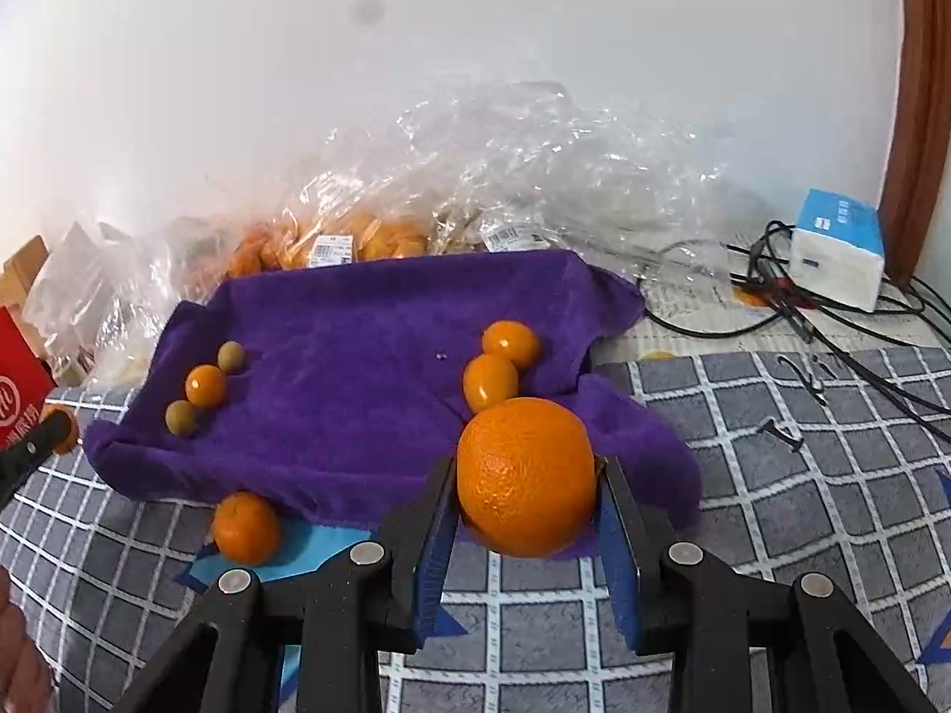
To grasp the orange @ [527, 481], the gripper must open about 1.3 in.
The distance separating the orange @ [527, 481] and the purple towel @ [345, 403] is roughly 8.2 in.
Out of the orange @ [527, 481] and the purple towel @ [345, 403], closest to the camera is the orange.
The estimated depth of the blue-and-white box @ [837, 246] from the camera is 11.8 in.
